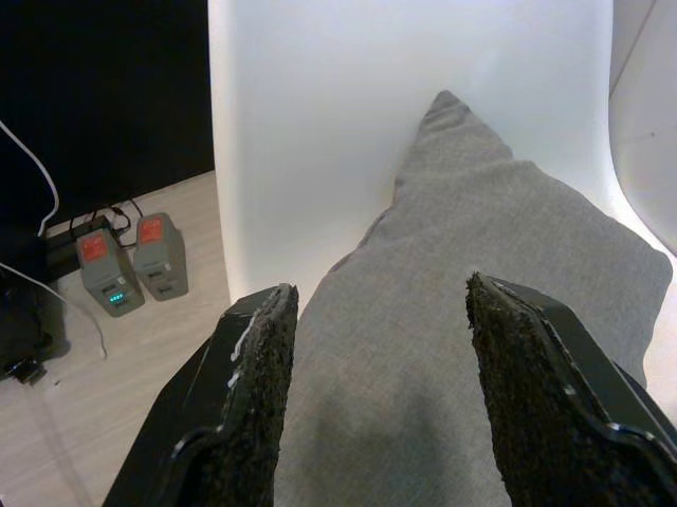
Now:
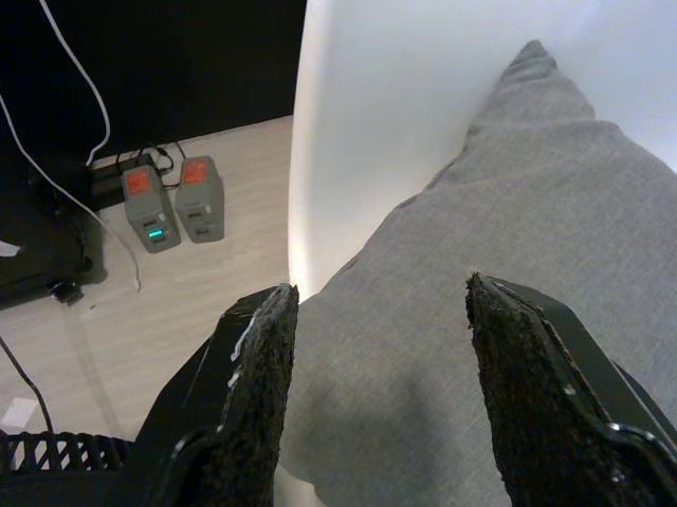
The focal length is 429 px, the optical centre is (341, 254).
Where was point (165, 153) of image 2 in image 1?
[121, 212]
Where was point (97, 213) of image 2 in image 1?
[53, 285]
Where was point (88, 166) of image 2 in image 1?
[40, 236]
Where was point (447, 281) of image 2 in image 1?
[378, 350]
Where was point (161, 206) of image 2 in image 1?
[119, 269]
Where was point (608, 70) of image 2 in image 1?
[519, 109]
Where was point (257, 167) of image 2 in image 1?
[215, 216]
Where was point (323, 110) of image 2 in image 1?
[246, 184]
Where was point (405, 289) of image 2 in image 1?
[339, 363]
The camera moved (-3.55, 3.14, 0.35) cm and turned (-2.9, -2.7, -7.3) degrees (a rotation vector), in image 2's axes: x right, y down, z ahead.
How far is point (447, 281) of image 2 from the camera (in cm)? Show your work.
Same point in image 1: (378, 350)
Lens distortion: small
Without the rotation = (378, 350) rotated by (2.9, 2.7, 7.3) degrees = (387, 333)
Shift in x = 387 - 447 = -60 px
Pixels from centre = 387 - 341 = 46 px
Depth = (focal length · move right - pixels from centre · move ahead) / shift = (429 · (-3.55) - 46 · 0.35) / (-60) = (-1522.95 - 16.1) / (-60) = -1539.05 / (-60) = 25.7 cm
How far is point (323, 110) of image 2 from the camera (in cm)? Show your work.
Same point in image 1: (246, 184)
Lens distortion: small
Without the rotation = (246, 184) rotated by (2.9, 2.7, 7.3) degrees = (277, 152)
Shift in x = 277 - 323 = -46 px
Pixels from centre = 277 - 341 = -64 px
Depth = (focal length · move right - pixels from centre · move ahead) / shift = (429 · (-3.55) - (-64) · 0.35) / (-46) = (-1522.95 - (-22.4)) / (-46) = -1500.55 / (-46) = 32.6 cm
